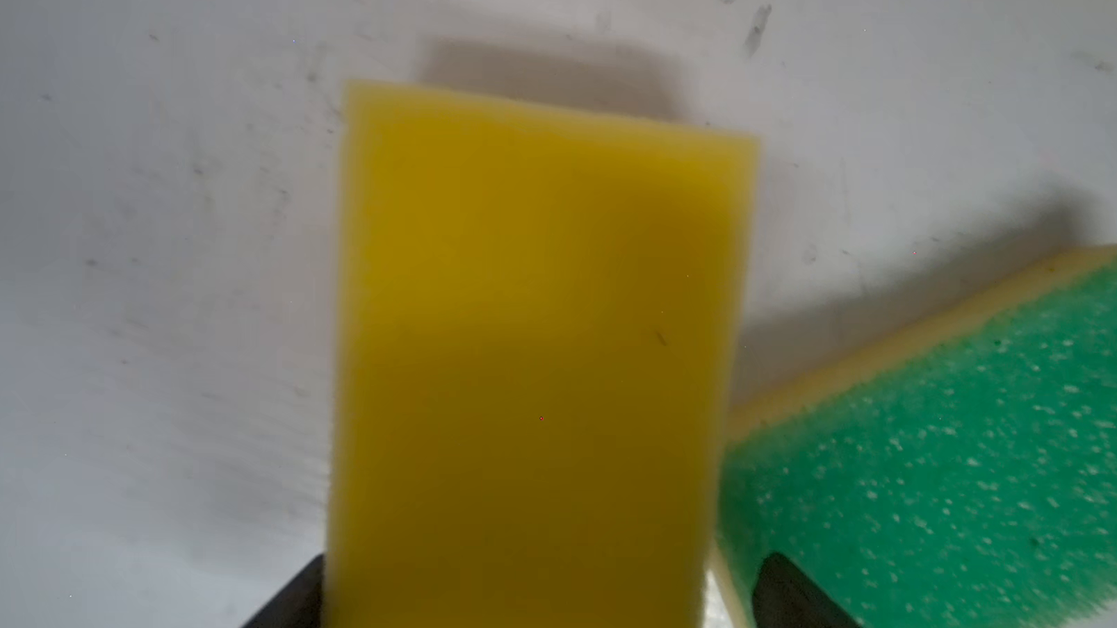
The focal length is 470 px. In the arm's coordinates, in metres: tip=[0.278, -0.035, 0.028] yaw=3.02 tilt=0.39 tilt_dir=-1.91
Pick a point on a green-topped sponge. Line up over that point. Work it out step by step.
Green-topped sponge: pixel (977, 476)
Spot straight below the gripper: (534, 524)
Offset right in the image ≈ 0.093 m
Offset up in the image ≈ 0.017 m
Image right, in the arm's axes = (cos(yaw), sin(yaw)) = (cos(3.02), sin(3.02)) = (-0.993, 0.121)
Image up, in the arm's axes = (-sin(yaw), cos(yaw)) = (-0.121, -0.993)
Move = offset right × image right + offset up × image up = 0.093 × (-0.993, 0.121) + 0.017 × (-0.121, -0.993) = (-0.094, -0.006) m
Goal = tip + move = (0.278, -0.035) + (-0.094, -0.006) = (0.184, -0.041) m
Distance to move = √((-0.094)² + (-0.006)²) = 0.094 m
Already lined up (within 0.02 m)? 0.094 ≥ 0.02, so no
